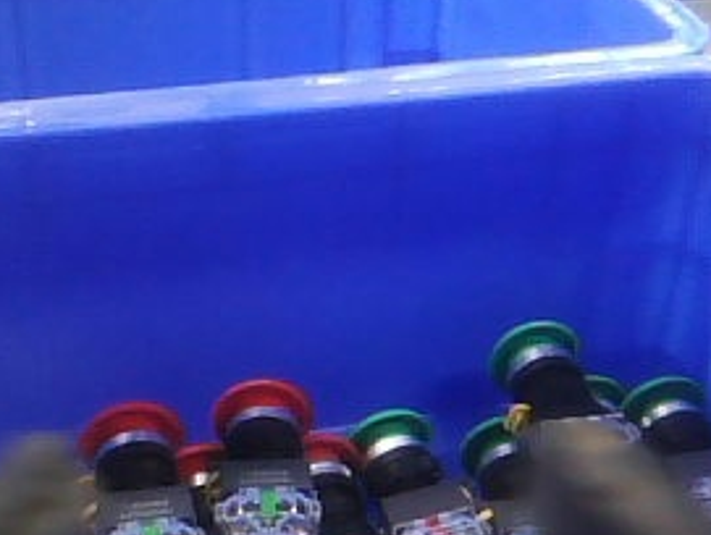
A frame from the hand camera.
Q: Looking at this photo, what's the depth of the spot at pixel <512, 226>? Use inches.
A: About 20 in.
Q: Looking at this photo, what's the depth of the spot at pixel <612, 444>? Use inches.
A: About 4 in.
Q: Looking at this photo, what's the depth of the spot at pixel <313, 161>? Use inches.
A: About 19 in.
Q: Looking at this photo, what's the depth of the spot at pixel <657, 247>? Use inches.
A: About 21 in.
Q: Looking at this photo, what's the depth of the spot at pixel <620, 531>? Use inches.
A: About 4 in.
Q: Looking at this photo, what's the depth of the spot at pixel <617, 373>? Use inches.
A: About 23 in.
